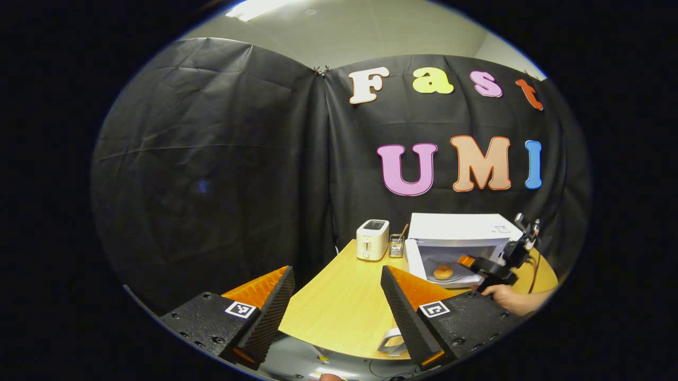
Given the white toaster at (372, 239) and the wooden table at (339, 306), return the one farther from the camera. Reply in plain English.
Of the white toaster at (372, 239) and the wooden table at (339, 306), the more distant from the viewpoint is the white toaster.
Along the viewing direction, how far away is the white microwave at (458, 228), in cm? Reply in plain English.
From where the picture was taken, the white microwave at (458, 228) is about 41.8 cm away.
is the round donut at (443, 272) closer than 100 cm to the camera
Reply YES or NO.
YES
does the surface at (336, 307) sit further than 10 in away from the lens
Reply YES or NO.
YES
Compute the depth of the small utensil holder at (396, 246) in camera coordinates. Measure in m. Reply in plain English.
Relative to the camera, the small utensil holder at (396, 246) sits at a depth of 0.714 m.
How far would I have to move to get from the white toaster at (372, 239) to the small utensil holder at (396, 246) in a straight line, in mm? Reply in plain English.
The small utensil holder at (396, 246) lies at a distance from the white toaster at (372, 239) of about 164 mm.
